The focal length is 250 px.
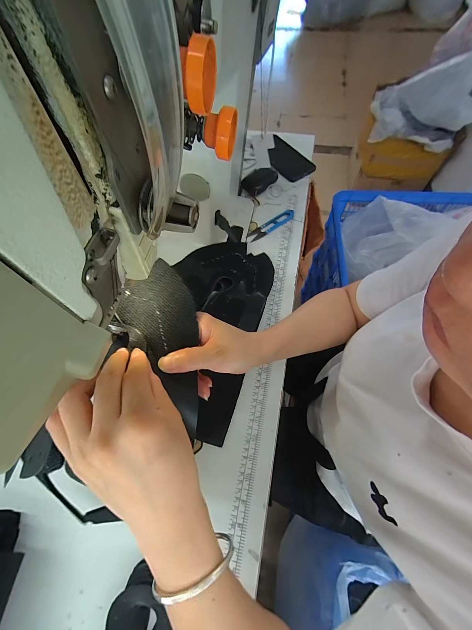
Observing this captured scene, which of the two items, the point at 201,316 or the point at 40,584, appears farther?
the point at 40,584

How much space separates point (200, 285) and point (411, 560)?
0.418 m

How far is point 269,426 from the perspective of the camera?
384 millimetres

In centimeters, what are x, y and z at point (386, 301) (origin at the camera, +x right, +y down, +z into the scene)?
(19.8, -1.8, 33.1)

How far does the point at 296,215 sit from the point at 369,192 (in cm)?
51.5

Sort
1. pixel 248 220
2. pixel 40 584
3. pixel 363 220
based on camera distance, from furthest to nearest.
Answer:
pixel 363 220
pixel 248 220
pixel 40 584

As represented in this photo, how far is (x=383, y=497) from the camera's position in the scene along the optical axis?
8.89 inches

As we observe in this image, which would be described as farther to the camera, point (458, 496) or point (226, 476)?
point (226, 476)

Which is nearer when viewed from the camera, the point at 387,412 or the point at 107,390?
the point at 107,390

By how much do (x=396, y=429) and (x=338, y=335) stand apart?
18.0 centimetres

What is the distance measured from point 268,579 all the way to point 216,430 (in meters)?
1.012

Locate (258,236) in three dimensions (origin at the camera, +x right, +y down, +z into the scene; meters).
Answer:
(0.049, -0.167, 0.536)

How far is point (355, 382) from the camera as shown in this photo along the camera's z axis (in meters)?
0.314

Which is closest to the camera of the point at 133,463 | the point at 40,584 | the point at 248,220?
the point at 133,463

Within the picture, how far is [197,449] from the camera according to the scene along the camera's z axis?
14.77 inches

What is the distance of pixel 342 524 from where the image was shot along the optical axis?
46.2 cm

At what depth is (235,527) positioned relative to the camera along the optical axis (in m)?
0.337

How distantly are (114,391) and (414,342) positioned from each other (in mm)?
289

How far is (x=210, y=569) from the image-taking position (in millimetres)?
183

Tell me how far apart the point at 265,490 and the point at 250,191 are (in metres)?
0.588

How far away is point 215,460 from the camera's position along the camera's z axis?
1.205 ft

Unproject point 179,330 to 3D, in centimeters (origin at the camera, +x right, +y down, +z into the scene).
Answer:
(-5.7, 1.5, 25.5)

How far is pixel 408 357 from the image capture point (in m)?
0.270
